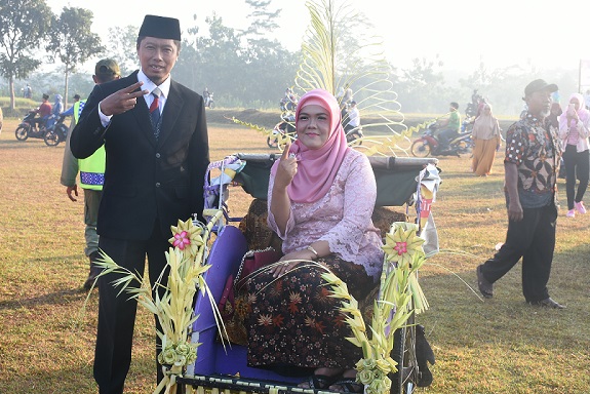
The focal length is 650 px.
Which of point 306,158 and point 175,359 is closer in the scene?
point 175,359

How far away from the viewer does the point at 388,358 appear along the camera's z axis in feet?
8.42

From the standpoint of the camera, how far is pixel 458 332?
497 centimetres

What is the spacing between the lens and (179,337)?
8.98 feet

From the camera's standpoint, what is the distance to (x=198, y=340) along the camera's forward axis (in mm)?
2921

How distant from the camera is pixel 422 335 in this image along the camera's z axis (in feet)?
11.2

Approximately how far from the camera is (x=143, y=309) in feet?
17.4

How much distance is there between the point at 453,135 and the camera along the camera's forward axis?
18.9 meters

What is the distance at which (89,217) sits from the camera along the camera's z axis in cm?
544

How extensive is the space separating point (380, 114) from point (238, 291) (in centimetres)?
191

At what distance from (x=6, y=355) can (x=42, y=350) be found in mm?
226

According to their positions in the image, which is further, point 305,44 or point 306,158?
point 305,44

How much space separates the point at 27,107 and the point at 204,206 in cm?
4121

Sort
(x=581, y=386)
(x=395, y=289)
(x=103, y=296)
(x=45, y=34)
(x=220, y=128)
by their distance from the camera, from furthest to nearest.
1. (x=45, y=34)
2. (x=220, y=128)
3. (x=581, y=386)
4. (x=103, y=296)
5. (x=395, y=289)

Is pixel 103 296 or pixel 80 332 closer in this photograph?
pixel 103 296

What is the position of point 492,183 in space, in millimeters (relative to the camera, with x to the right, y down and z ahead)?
(4103, -290, 13792)

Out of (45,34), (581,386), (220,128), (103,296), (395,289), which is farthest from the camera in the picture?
(45,34)

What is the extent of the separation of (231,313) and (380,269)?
2.62 ft

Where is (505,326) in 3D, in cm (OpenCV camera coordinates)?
(164, 101, 517)

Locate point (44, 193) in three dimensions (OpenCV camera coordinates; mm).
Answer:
(-4297, -61, 11061)

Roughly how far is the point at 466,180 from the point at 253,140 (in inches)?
455

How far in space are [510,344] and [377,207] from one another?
1.68 m

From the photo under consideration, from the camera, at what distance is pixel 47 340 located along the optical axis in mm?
4547
